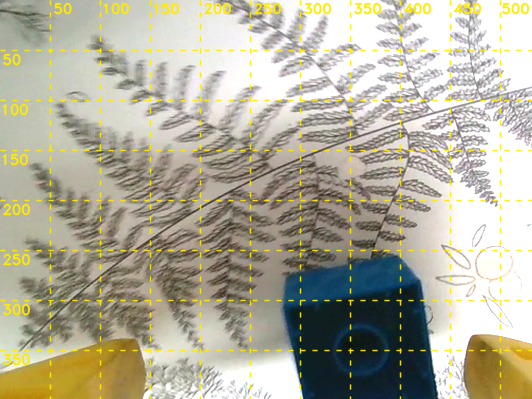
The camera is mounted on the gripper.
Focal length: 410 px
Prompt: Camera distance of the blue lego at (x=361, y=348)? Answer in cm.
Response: Approximately 9.8 cm.

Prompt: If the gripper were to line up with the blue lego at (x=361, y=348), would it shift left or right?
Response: Right.

